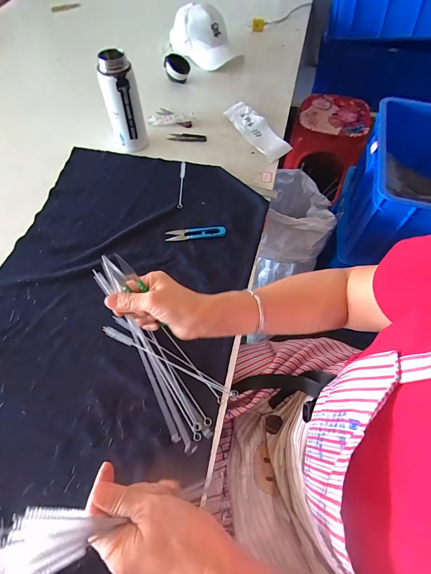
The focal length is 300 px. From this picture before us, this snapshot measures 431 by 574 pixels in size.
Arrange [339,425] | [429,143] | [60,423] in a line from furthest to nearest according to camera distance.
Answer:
1. [429,143]
2. [60,423]
3. [339,425]

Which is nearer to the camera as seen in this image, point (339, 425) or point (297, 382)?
point (339, 425)

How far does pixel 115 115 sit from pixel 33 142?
0.26 metres

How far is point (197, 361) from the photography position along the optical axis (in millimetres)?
524

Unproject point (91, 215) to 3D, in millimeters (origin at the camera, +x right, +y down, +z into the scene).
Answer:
(-269, -155, 654)

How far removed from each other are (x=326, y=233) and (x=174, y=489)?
71.2cm

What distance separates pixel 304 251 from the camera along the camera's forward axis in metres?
0.86

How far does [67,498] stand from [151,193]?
567 millimetres

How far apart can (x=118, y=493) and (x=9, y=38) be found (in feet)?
5.78

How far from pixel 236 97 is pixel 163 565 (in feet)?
3.71

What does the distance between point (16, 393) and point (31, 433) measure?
66mm

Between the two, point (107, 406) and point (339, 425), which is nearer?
point (339, 425)

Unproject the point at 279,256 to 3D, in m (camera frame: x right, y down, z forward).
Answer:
(0.178, -0.086, 0.845)

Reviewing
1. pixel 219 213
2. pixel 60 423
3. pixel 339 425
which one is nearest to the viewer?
pixel 339 425

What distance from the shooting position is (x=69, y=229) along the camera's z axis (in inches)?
24.88

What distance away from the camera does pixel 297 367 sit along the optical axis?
52.7 centimetres

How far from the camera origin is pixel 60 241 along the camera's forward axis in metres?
0.61

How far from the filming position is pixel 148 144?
2.643ft

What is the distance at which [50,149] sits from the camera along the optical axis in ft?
2.63

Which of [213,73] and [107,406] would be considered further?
[213,73]

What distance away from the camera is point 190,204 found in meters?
0.66

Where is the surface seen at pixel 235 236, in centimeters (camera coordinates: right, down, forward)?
(4.0, -10.2, 61.0)

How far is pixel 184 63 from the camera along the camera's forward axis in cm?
103.5
